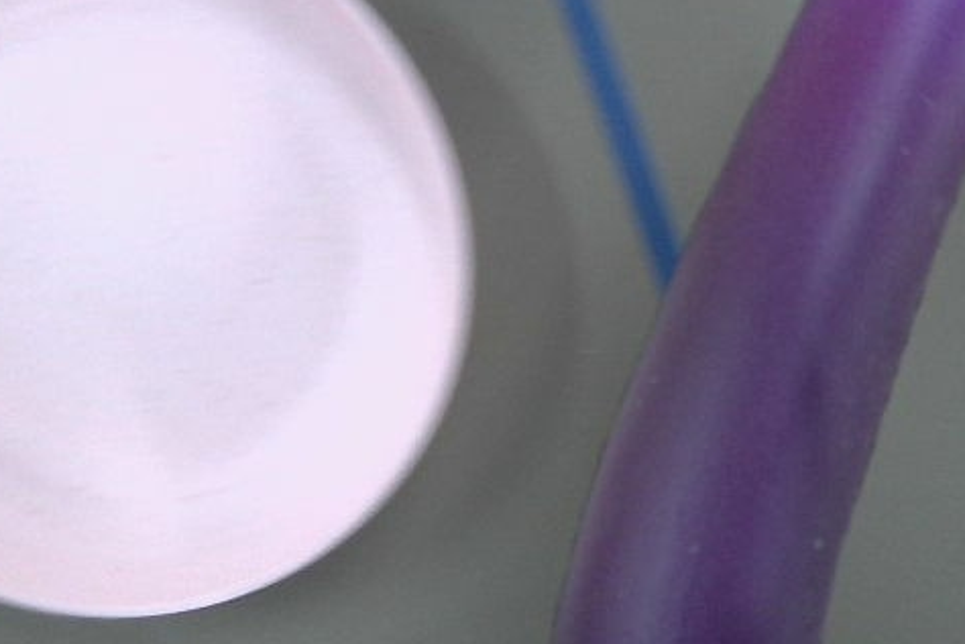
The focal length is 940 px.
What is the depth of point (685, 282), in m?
0.145
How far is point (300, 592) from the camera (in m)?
0.281
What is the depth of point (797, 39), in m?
0.149
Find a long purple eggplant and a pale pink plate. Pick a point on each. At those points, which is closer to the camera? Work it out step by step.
Long purple eggplant: at (693, 612), depth ≈ 12.8 cm
Pale pink plate: at (208, 259), depth ≈ 27.5 cm
Comparison: 12.8 < 27.5
Answer: long purple eggplant
